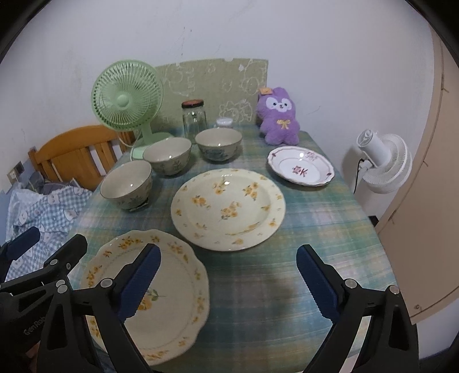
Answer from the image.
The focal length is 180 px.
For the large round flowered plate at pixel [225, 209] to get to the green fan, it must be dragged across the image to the left.
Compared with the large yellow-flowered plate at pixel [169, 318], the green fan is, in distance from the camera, farther.
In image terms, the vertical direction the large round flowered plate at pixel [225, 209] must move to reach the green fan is up.
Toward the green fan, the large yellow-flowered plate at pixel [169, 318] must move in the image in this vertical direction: up.
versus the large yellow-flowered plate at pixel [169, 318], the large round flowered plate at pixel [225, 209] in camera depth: farther
